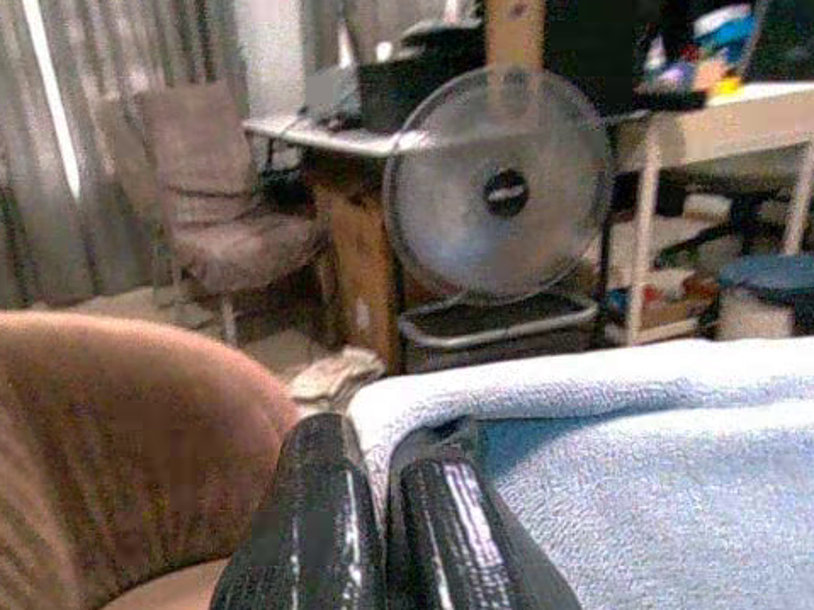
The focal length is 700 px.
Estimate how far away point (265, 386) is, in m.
0.836
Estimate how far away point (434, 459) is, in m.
0.080
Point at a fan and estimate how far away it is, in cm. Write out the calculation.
Position in the image: (500, 163)
Edge pixels: (386, 219), (610, 190)
Span in pixels = √((610 − 386)² + (219 − 190)²) = 226 px
Real span ≈ 43.7 cm
Depth = focal length × real span ÷ span in pixels = 700 × 43.7 ÷ 226 = 135.4 cm
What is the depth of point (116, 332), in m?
0.803
